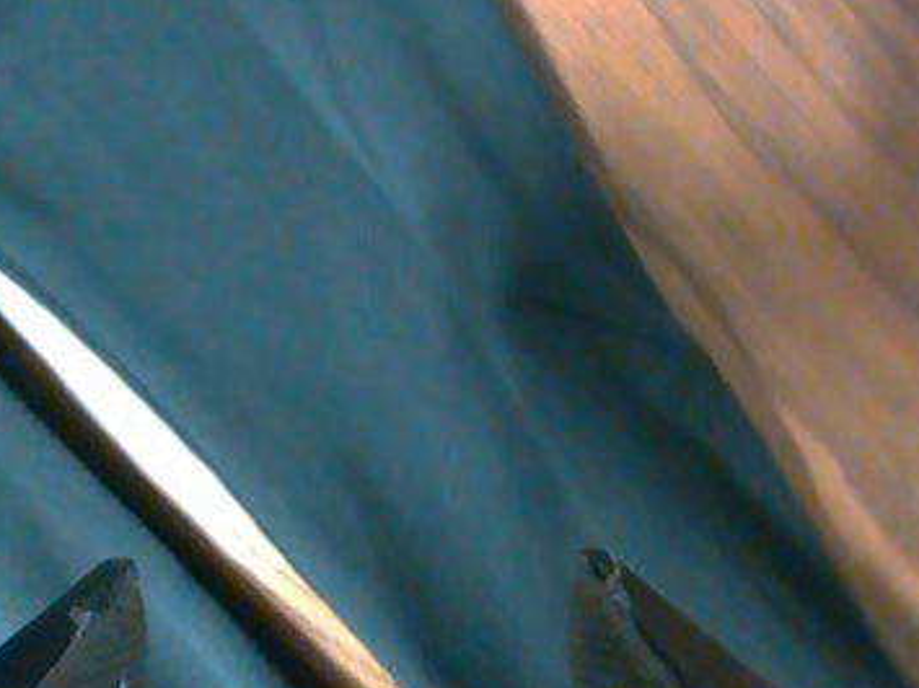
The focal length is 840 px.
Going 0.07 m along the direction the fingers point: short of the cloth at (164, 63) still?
Yes
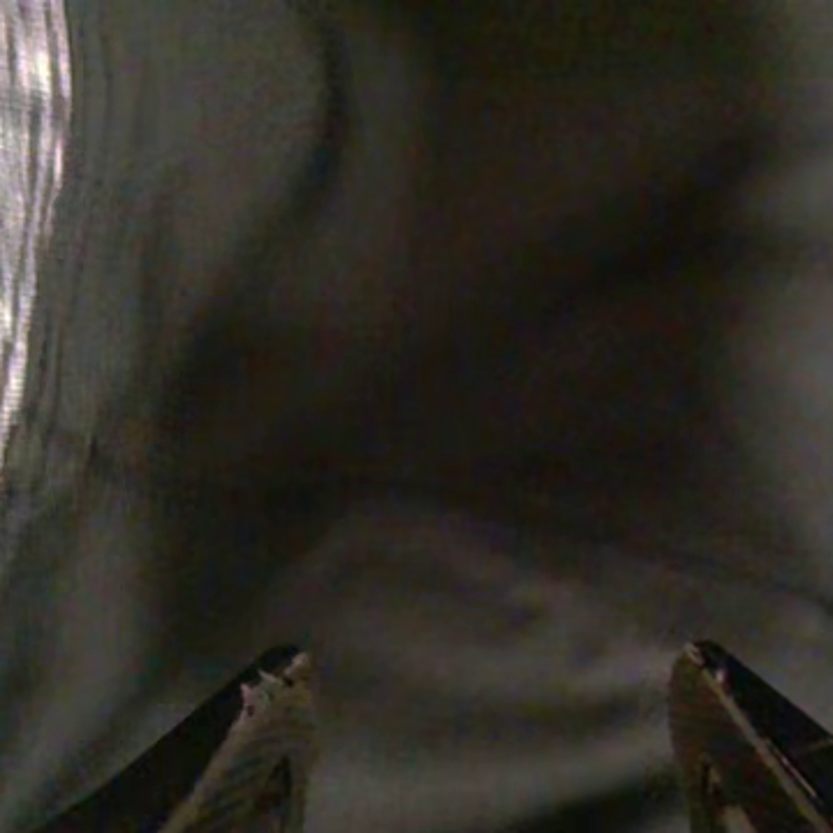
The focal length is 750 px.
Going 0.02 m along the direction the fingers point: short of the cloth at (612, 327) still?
Yes
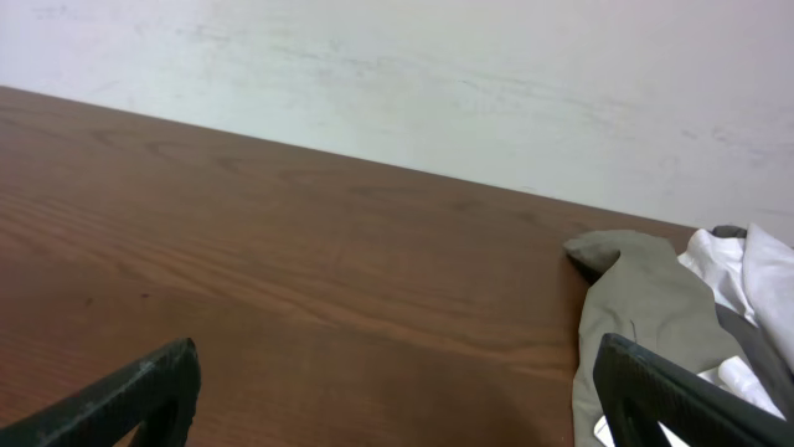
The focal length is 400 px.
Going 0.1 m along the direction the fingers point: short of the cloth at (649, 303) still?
Yes
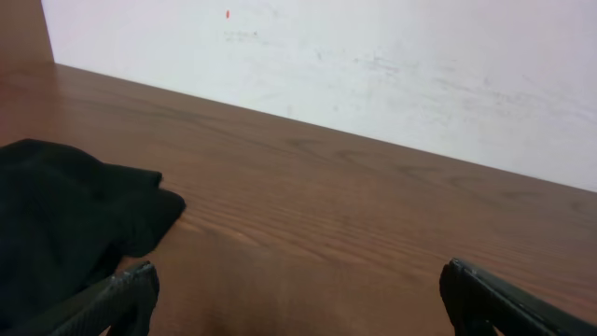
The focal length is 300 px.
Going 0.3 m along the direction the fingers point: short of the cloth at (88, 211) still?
No
